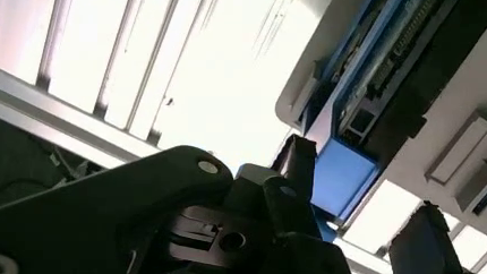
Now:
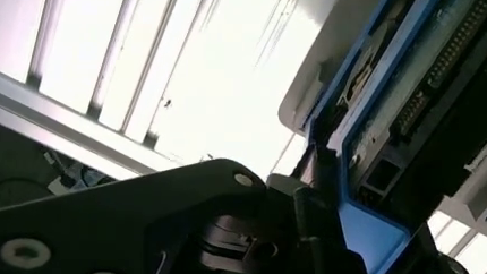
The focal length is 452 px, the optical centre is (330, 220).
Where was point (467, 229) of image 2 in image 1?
[456, 221]
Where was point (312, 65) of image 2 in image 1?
[307, 63]
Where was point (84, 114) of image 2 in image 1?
[90, 114]
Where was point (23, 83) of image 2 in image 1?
[32, 84]
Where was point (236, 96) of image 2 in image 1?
[234, 94]
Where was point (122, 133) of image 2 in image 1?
[127, 131]
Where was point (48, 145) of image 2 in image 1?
[55, 143]
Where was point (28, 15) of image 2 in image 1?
[37, 20]
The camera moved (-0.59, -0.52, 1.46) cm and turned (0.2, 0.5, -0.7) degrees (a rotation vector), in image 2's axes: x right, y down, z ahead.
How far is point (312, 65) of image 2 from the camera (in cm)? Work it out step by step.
In image 1: (307, 63)
Lens distortion: small
Without the rotation = (307, 63) rotated by (-0.2, -0.5, 0.7) degrees = (305, 64)
Shift in x = 305 - 312 = -7 px, too small to triangulate
Depth by eye ~ 27.9 cm
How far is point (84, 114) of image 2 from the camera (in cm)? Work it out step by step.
In image 1: (90, 114)
Lens distortion: small
Without the rotation = (90, 114) rotated by (-0.2, -0.5, 0.7) degrees = (86, 112)
Shift in x = 86 - 84 = 2 px, too small to triangulate
Depth by eye ~ 30.0 cm
